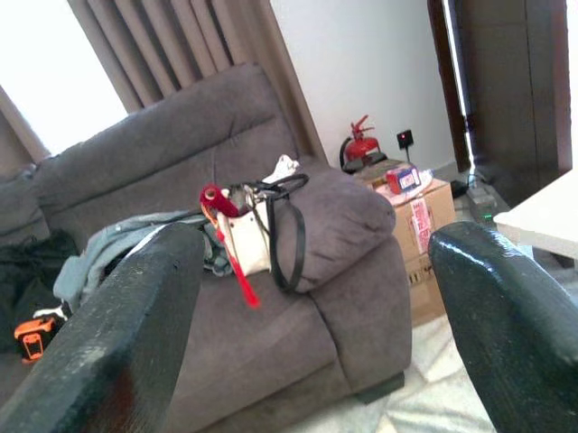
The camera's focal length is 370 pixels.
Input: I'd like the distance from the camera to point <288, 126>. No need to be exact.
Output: About 125 cm from the camera.
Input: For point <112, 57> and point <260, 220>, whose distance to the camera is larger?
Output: Point <112, 57> is more distant.
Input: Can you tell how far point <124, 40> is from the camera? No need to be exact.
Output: Maybe 134 cm.
